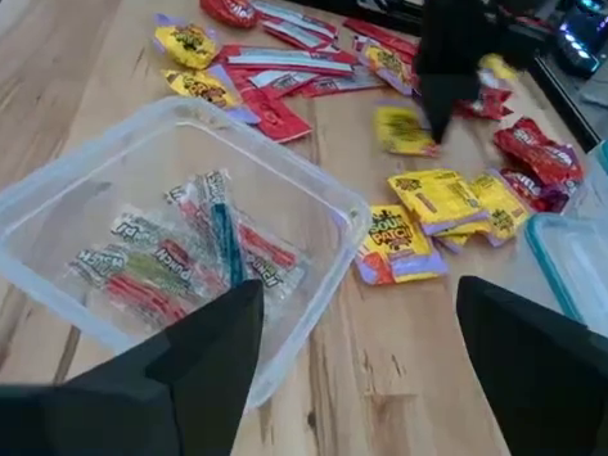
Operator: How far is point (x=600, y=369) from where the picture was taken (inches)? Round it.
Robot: Around 2 in.
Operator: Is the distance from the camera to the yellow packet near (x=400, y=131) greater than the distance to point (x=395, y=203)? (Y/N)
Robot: Y.
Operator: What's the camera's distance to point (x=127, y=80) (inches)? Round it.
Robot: About 16 in.
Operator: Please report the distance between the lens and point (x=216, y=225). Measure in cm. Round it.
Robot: Maybe 32 cm.
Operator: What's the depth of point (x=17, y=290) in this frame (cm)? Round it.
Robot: It's 26 cm away.
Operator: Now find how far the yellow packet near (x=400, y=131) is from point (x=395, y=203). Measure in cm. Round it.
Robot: That's roughly 12 cm.
